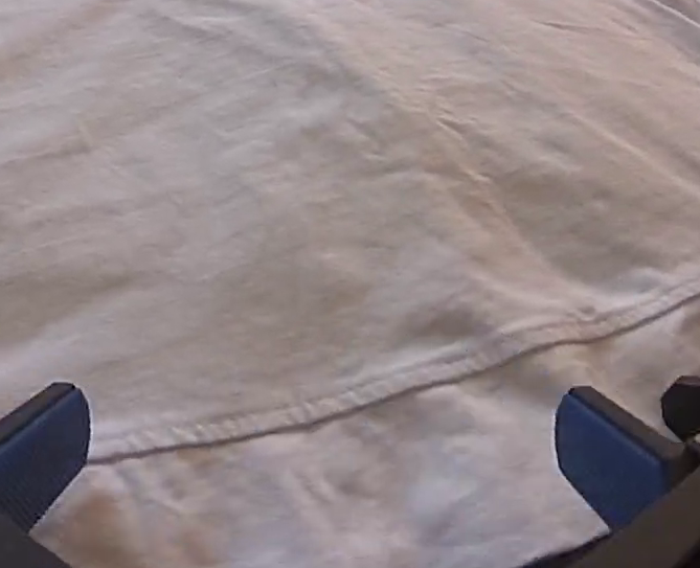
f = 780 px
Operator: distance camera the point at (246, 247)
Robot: 20.9cm
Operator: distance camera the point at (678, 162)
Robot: 27.7cm
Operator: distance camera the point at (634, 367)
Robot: 20.9cm
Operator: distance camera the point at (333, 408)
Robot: 18.3cm
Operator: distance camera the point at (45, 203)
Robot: 20.5cm
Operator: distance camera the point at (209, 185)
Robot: 22.1cm
